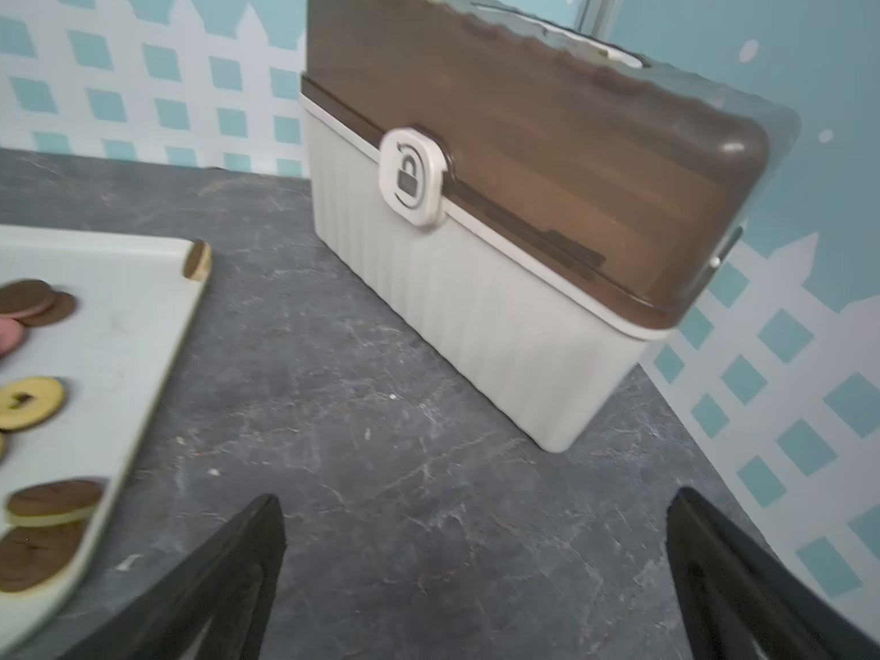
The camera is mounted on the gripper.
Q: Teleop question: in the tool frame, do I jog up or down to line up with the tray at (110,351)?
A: down
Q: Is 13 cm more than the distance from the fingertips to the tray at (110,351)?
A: no
